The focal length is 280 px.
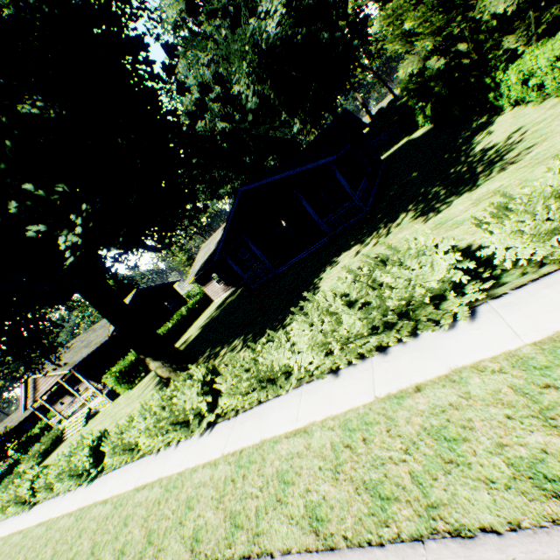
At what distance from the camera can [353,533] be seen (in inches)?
131

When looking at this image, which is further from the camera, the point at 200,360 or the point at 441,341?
the point at 200,360

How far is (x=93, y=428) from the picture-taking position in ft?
69.3

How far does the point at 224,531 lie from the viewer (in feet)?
15.3

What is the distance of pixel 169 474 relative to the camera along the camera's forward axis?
7.43m

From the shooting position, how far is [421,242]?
5.37 meters

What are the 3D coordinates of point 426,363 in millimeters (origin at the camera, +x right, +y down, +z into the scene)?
(2388, 1362, 4562)

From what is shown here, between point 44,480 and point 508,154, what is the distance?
77.6ft

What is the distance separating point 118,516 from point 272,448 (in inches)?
218

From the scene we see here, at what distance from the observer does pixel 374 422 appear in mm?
4348

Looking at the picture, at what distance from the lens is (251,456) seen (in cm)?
571

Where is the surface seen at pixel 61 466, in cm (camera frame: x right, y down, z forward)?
(-981, 839, 1258)

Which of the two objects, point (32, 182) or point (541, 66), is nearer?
point (541, 66)

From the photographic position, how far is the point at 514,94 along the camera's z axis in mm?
11758

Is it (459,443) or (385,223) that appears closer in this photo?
(459,443)

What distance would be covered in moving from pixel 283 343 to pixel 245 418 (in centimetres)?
210

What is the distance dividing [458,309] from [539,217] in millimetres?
1857

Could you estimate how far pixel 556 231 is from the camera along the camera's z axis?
14.1 feet

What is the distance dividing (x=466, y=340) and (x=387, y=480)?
2387 mm

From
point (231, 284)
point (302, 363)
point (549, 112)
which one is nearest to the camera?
point (302, 363)

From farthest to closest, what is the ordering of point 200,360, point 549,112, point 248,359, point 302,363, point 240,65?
1. point 240,65
2. point 200,360
3. point 549,112
4. point 248,359
5. point 302,363

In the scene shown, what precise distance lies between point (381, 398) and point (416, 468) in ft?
4.11

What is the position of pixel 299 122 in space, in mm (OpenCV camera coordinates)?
(2104, -16878, 29922)
